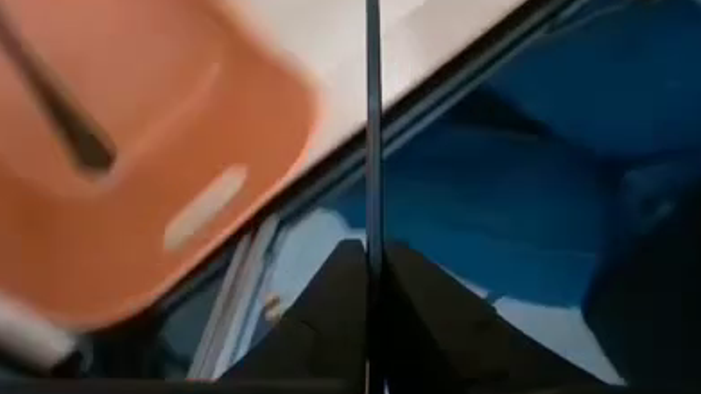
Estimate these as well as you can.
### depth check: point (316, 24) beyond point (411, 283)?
Yes.

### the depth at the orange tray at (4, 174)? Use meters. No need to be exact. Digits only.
0.27

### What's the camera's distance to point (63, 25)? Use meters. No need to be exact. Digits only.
0.24

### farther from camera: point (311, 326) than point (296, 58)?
No.

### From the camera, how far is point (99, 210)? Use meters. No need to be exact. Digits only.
0.28

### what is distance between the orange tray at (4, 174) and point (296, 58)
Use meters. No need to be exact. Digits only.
0.16

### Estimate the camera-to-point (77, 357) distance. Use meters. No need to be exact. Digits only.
0.35

